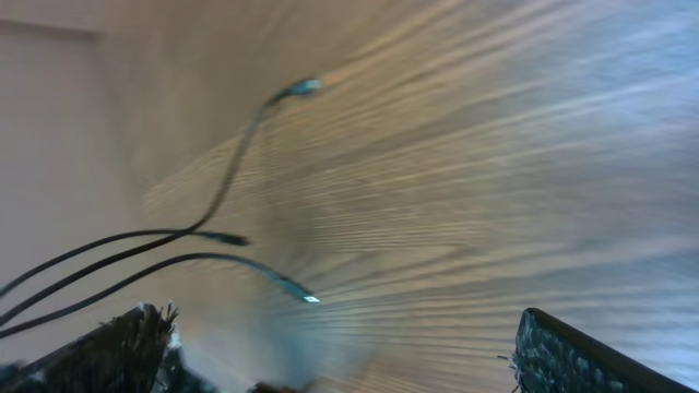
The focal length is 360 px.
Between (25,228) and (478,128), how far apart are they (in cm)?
88.6

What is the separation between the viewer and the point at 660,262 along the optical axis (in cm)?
17.3

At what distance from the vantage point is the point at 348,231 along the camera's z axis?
332 mm

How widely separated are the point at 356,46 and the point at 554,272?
0.213 metres

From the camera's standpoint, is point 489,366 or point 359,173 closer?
point 489,366

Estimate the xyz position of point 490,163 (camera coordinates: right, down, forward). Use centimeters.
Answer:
(9.1, -2.0, 22.3)

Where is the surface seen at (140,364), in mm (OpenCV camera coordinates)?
(-48, 40, 82)

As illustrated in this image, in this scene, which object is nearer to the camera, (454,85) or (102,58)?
(454,85)

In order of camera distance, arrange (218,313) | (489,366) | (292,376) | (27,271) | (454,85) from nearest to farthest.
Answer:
(454,85) < (489,366) < (292,376) < (218,313) < (27,271)

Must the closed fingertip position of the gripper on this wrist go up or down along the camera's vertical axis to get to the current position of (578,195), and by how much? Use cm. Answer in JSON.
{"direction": "up", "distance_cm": 3.4}

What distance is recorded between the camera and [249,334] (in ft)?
1.769

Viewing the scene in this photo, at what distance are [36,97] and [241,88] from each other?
0.651m

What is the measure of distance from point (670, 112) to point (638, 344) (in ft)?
0.393

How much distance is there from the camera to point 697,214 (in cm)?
16.1

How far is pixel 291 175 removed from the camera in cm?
37.8

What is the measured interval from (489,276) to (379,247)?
0.097 m

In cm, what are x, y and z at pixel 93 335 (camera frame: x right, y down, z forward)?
(-5.2, 2.9, 7.2)

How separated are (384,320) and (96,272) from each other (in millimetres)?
744

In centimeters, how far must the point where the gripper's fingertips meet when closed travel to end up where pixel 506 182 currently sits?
16.4

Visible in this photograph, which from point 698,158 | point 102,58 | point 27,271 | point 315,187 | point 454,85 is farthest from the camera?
point 102,58

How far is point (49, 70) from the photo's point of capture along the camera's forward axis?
30.66 inches

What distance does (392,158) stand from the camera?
278 mm

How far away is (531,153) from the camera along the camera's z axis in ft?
0.674

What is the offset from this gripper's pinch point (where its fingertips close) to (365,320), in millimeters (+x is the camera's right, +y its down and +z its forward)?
(18, 86, 246)

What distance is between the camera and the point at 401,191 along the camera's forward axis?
278mm

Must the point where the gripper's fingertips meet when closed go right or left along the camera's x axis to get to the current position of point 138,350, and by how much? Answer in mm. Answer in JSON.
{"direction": "left", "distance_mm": 48}

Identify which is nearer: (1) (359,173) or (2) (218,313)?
(1) (359,173)
